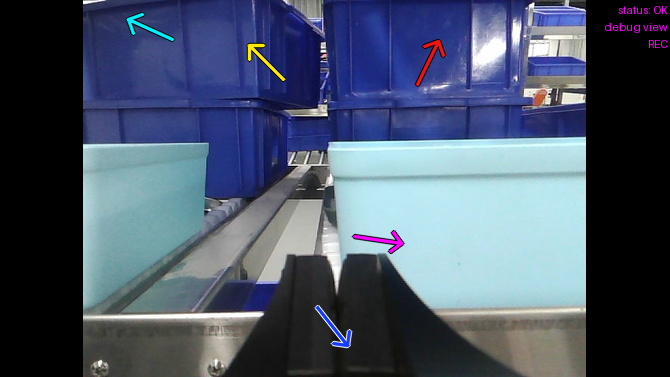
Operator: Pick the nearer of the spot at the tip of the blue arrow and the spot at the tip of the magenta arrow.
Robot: the spot at the tip of the blue arrow
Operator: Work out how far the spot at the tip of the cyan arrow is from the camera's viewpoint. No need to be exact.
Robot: 64 cm
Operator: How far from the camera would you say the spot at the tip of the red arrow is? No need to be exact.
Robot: 65 cm
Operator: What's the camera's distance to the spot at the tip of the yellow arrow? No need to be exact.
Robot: 61 cm
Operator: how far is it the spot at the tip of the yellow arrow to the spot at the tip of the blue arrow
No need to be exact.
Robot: 60 cm
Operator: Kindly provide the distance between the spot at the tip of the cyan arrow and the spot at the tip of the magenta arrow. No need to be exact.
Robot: 61 cm
